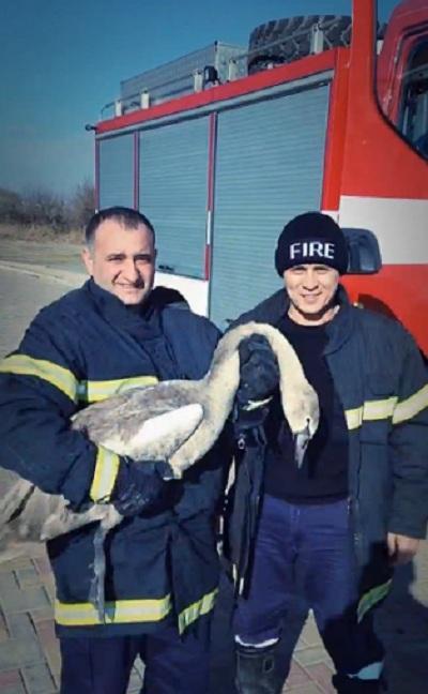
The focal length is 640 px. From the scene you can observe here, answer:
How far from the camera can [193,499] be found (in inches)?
75.3

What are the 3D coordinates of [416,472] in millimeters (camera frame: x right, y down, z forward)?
(718, 445, 2262)

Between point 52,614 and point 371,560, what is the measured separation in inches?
68.2

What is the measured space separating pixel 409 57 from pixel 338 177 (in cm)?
93

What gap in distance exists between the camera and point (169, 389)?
182cm

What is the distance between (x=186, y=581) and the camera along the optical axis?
192 cm

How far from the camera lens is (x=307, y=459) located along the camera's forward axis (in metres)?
2.24

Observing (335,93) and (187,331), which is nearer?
(187,331)

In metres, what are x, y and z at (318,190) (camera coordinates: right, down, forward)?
(0.74, -1.12, 4.55)

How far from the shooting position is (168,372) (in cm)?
195

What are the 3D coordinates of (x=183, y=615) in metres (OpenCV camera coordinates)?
(-0.09, 0.81, 1.93)

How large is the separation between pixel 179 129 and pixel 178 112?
0.16 meters

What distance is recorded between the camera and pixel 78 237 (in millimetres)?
34156

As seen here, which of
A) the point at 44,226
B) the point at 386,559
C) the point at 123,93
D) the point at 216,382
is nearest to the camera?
the point at 216,382

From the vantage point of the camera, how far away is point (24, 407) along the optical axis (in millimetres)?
1622

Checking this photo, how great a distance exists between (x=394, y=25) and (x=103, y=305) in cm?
353

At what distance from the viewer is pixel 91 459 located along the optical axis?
64.0 inches

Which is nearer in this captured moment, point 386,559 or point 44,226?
point 386,559

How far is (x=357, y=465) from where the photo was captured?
2.18m

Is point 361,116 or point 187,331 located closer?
point 187,331

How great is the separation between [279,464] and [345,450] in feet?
0.77

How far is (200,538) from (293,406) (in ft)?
1.65

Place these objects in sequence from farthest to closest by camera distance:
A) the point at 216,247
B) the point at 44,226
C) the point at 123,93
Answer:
the point at 44,226 > the point at 123,93 > the point at 216,247
